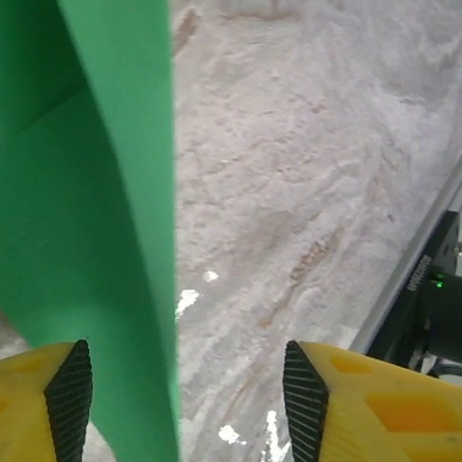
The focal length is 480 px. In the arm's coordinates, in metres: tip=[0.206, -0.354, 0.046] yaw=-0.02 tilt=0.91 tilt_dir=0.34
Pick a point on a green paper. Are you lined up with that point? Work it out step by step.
Green paper: pixel (59, 220)
Spot straight below the gripper: (104, 331)
Gap right in the picture ≈ -0.009 m
Gap up in the picture ≈ 0.027 m
Picture right, in the arm's axes = (cos(yaw), sin(yaw)) = (cos(-0.02), sin(-0.02)) = (1.000, -0.020)
Picture up, in the arm's axes = (-sin(yaw), cos(yaw)) = (0.020, 1.000)
Move = gap right * picture right + gap up * picture up = -0.009 * (1.000, -0.020) + 0.027 * (0.020, 1.000) = (-0.008, 0.027) m
New position = tip + move = (0.206, -0.354) + (-0.008, 0.027) = (0.198, -0.327) m
Length of the move = sqrt((-0.008)^2 + 0.027^2) = 0.028 m
Lined up (within 0.02 m)? 0.028 >= 0.02, so no
